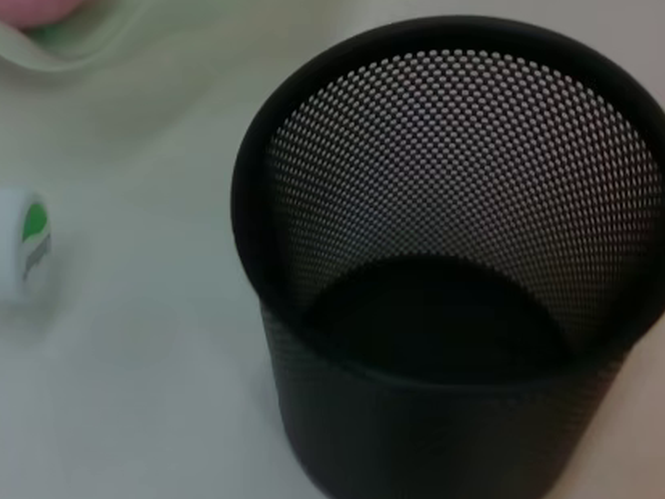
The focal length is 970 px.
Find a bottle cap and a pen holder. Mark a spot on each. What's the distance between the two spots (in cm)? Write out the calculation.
Bottle cap: at (0, 240), depth ≈ 26.3 cm
Pen holder: at (459, 274), depth ≈ 27.6 cm
Offset across the image ≈ 12.8 cm
Depth offset = 27.6 − 26.3 = 1.3 cm
Straight-line distance = √(offset across the image² + depth offset²) = √(12.8² + 1.3²) = 12.9 cm
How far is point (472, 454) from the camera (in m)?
0.196
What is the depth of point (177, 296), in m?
0.292
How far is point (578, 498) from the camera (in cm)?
24.7
